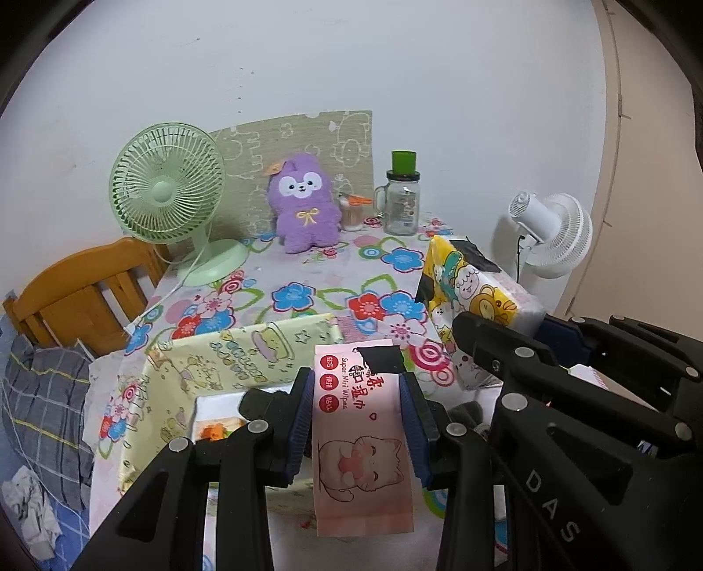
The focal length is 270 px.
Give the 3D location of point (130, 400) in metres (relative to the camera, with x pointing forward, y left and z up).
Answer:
(0.270, 0.320, -0.134)

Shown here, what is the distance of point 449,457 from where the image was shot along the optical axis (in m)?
0.066

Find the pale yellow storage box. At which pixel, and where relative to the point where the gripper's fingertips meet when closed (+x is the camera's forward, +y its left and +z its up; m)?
(245, 352), offset (0.118, 0.106, -0.010)

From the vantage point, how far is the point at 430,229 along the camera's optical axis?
618 millimetres

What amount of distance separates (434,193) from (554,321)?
2.291ft

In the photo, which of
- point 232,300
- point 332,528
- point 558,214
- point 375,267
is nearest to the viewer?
point 332,528

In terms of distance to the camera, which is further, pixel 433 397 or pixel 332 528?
pixel 433 397

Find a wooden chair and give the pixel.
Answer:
[83,299]

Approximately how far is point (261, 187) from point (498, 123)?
70.2 cm

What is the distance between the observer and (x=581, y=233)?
0.536 meters

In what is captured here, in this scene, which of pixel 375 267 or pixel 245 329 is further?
pixel 375 267

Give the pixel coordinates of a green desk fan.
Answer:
(166, 193)

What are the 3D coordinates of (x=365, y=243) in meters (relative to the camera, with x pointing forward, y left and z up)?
(0.564, -0.025, 0.134)

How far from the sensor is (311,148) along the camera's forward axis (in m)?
0.550

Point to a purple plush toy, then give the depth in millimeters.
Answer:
[305,207], 516 millimeters

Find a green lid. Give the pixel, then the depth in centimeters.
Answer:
(404, 162), 49.5 centimeters

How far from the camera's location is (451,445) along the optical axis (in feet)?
0.223

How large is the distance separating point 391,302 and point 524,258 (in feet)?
1.938

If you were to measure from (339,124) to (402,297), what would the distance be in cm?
43.9

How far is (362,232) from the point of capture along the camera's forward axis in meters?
0.611

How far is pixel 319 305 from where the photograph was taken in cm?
41.4

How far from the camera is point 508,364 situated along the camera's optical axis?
0.079 meters
